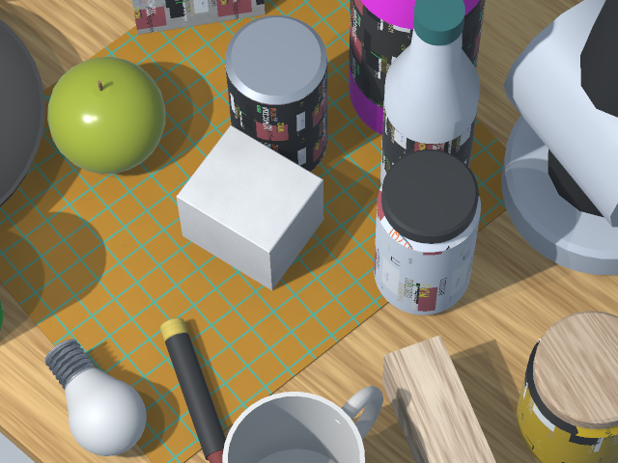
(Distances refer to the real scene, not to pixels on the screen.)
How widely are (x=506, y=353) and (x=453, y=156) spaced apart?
0.159 metres

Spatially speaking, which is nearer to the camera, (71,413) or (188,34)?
(71,413)

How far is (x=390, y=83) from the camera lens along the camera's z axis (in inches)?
50.10

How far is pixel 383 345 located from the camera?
1.358m

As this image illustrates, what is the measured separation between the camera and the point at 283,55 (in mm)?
1309

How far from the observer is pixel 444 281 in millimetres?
1312

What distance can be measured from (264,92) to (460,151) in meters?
0.133

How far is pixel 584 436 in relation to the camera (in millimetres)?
1244

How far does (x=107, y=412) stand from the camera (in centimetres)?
128.7

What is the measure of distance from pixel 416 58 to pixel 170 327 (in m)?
0.257

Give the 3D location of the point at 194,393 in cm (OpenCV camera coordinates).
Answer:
(-7.5, 10.6, 132.6)

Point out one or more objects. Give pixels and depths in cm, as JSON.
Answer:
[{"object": "bulb", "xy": [97, 402], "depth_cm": 128.9}, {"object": "box", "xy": [251, 206], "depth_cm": 132.9}]

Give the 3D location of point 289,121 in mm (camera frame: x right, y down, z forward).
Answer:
(-13, -72, 1322)

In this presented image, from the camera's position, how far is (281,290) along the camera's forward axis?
54.08 inches

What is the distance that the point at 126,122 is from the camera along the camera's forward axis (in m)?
1.353

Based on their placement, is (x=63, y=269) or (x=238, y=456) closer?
(x=238, y=456)

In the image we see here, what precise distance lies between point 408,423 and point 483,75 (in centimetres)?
28.2

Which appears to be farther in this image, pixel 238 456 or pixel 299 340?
pixel 299 340
